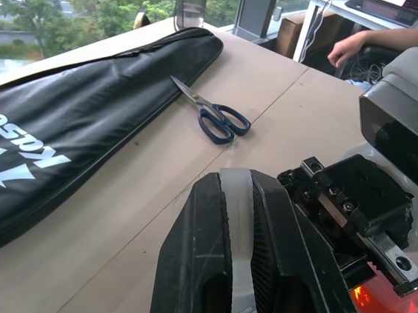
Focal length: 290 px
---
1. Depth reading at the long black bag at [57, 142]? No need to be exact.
approximately 35 centimeters
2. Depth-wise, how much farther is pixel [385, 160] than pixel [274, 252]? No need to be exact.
approximately 9 centimeters
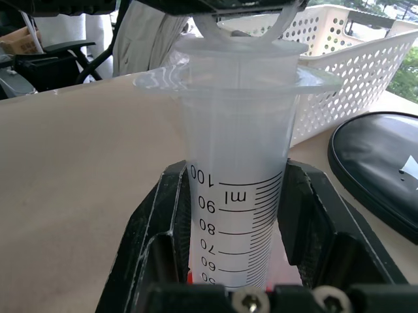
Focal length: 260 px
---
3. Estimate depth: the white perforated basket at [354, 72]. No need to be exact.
approximately 32 centimeters
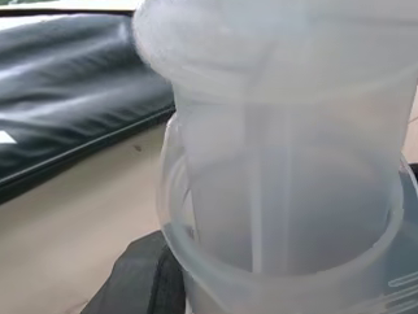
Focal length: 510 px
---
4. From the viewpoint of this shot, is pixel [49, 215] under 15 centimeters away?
no
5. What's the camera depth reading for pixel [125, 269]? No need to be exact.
approximately 8 centimeters
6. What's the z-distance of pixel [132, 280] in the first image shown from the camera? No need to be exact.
approximately 27 centimeters
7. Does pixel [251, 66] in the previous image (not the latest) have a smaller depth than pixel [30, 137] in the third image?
yes
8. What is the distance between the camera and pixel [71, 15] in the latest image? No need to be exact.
approximately 47 centimeters
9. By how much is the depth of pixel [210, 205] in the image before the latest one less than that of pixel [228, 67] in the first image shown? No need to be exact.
53 centimeters
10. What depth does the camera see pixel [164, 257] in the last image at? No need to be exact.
approximately 8 centimeters
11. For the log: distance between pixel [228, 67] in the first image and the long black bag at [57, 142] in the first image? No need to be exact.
approximately 39 centimeters
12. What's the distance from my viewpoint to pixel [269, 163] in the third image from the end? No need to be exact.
approximately 41 centimeters
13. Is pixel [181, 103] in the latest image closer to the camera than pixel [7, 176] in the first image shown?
yes
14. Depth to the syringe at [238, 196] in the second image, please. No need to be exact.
approximately 8 centimeters
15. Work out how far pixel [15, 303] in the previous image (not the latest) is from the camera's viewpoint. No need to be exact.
approximately 19 centimeters
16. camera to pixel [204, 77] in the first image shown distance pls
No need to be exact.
approximately 56 centimeters
